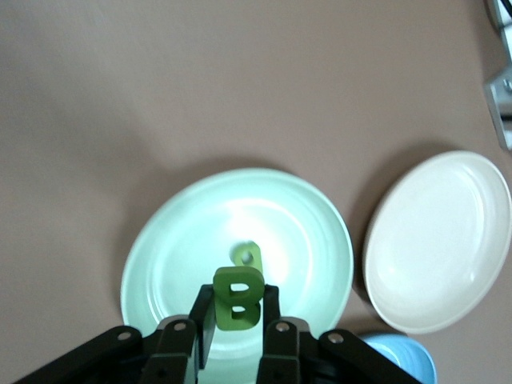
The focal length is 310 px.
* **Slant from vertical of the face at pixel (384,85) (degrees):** 90 deg
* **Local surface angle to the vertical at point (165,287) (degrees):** 79 deg
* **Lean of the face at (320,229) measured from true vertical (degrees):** 58 deg
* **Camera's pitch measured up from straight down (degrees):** 21 deg
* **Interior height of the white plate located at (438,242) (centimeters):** 1.6 centimetres
